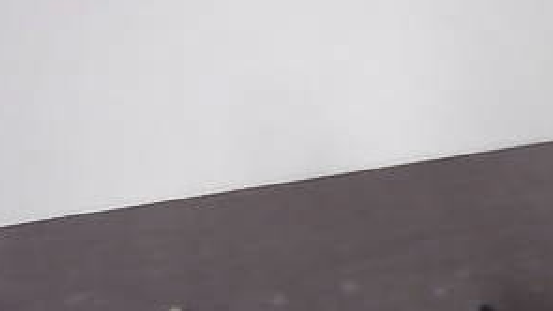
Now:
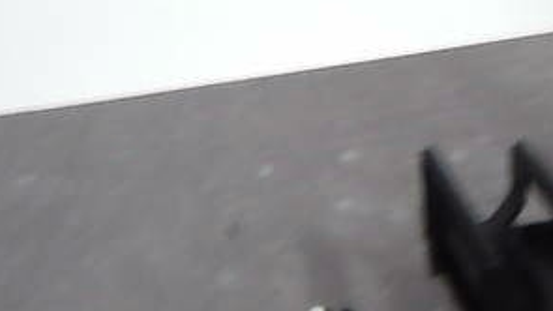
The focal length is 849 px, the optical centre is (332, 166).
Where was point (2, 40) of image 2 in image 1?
[53, 159]
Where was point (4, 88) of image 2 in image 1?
[54, 197]
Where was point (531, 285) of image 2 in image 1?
out of view
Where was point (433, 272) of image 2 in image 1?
out of view
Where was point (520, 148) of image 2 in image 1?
out of view
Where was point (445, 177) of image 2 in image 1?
out of view
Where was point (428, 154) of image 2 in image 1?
out of view
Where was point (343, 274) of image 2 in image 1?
out of view
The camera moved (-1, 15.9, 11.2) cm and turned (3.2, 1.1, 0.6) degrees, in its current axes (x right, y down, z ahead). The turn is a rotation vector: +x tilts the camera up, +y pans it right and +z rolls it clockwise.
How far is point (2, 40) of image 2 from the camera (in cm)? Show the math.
Match in image 1: (53, 159)
Lens distortion: small
Corrected for the turn = (53, 159) rotated by (-3.2, -1.1, -0.6) degrees = (35, 210)
Disparity in y = 210 − 40 = 170 px
Pixels from centre = 210 − 166 = 44 px
Depth = (focal length × move down − pixels from centre × move ahead) ÷ disparity = (849 × 15.9 − 44 × 11.2) ÷ 170 = (13499.1 − 492.8) ÷ 170 = 13006.3 ÷ 170 = 76.5 cm
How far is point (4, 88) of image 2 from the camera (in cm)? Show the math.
Match in image 1: (54, 197)
Lens distortion: small
Corrected for the turn = (54, 197) rotated by (-3.2, -1.1, -0.6) degrees = (35, 248)
Disparity in y = 248 − 88 = 160 px
Pixels from centre = 248 − 166 = 82 px
Depth = (focal length × move down − pixels from centre × move ahead) ÷ disparity = (849 × 15.9 − 82 × 11.2) ÷ 160 = (13499.1 − 918.4) ÷ 160 = 12580.7 ÷ 160 = 78.6 cm
